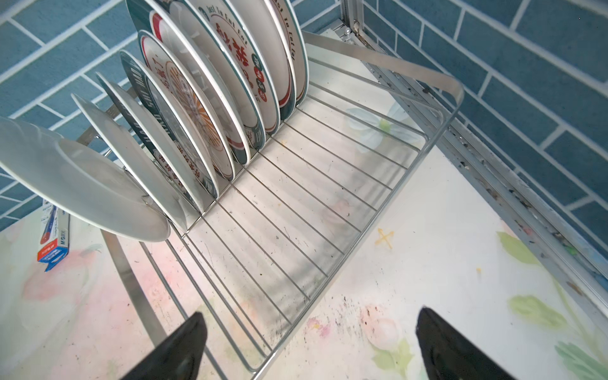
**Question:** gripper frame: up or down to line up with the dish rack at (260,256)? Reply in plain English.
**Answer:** To aim directly at the dish rack at (260,256), the end effector must shift, in its own frame, down.

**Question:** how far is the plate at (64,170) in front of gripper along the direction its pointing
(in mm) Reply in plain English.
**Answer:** Along where the gripper points, the separation between its tips and the plate at (64,170) is 132mm.

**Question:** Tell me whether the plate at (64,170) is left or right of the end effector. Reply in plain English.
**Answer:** Aligning the TCP with the plate at (64,170) requires a shift to the left.

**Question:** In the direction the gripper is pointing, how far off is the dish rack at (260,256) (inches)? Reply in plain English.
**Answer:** The approach depth from the fingertips to the dish rack at (260,256) is about 6.6in.

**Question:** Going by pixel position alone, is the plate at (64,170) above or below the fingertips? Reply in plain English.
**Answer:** The plate at (64,170) appears above the fingertips in the shot.

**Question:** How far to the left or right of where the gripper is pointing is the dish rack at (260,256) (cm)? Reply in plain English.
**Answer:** With respect to the gripper tips, the lateral displacement of the dish rack at (260,256) is 6.3cm to the left.

